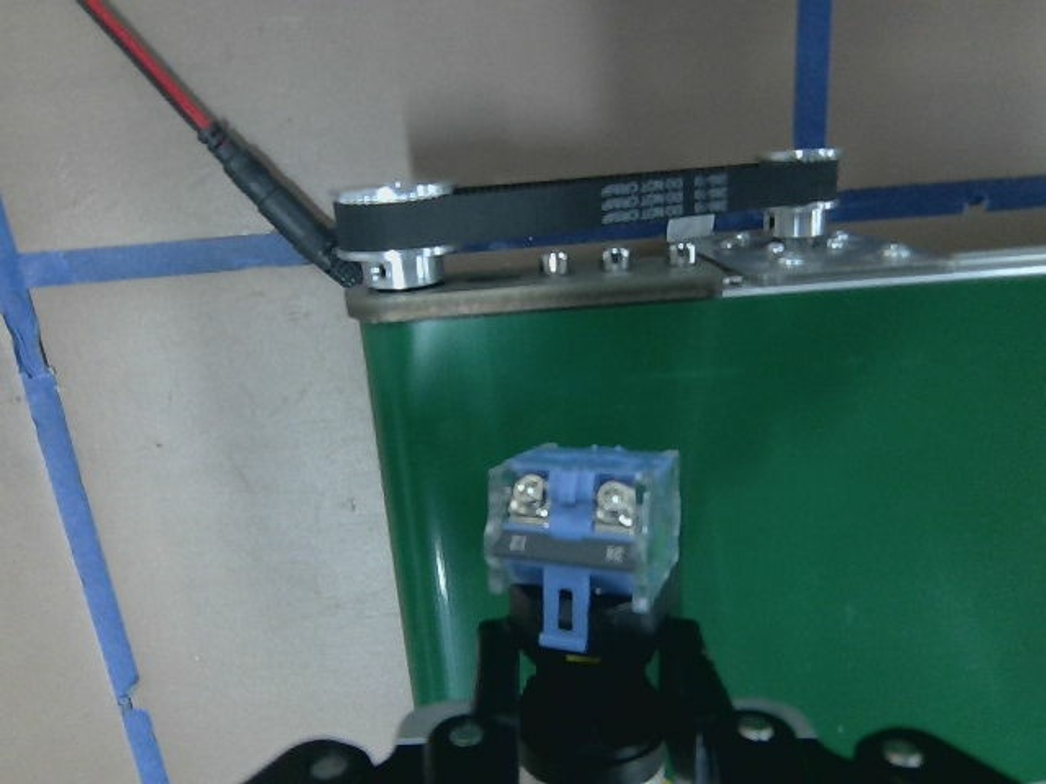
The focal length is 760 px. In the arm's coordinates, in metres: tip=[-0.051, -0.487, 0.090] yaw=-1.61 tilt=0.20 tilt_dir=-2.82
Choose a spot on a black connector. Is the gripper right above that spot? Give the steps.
Black connector: pixel (278, 203)
Going straight down, the gripper lands at: (586, 666)
Gap right in the image ≈ -0.076 m
Gap up in the image ≈ 0.092 m
Image right, in the arm's axes = (cos(yaw), sin(yaw)) = (cos(-1.61), sin(-1.61)) = (-0.039, -0.999)
Image up, in the arm's axes = (-sin(yaw), cos(yaw)) = (0.999, -0.039)
Move = gap right × image right + gap up × image up = -0.076 × (-0.039, -0.999) + 0.092 × (0.999, -0.039) = (0.095, 0.072) m
Target = tip + move = (-0.051, -0.487) + (0.095, 0.072) = (0.044, -0.415) m
Length of the move = √(0.095² + 0.072²) = 0.119 m
Lined up (within 0.02 m)? 0.119 ≥ 0.02, so no
